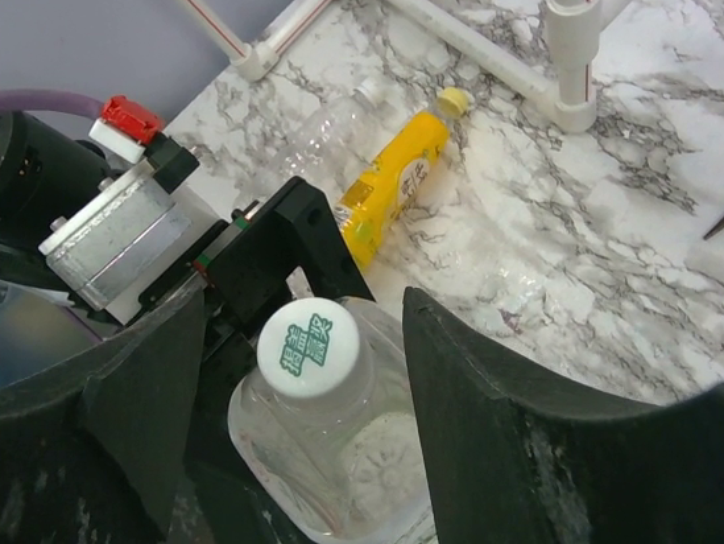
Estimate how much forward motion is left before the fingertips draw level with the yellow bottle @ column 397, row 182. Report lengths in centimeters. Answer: 26.4 cm
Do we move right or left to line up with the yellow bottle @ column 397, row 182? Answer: right
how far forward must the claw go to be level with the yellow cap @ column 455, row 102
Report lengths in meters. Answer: 0.354 m
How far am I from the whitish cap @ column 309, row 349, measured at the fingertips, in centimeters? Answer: 1.7 cm
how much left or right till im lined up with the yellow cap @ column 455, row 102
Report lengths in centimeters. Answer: right 14.2 cm
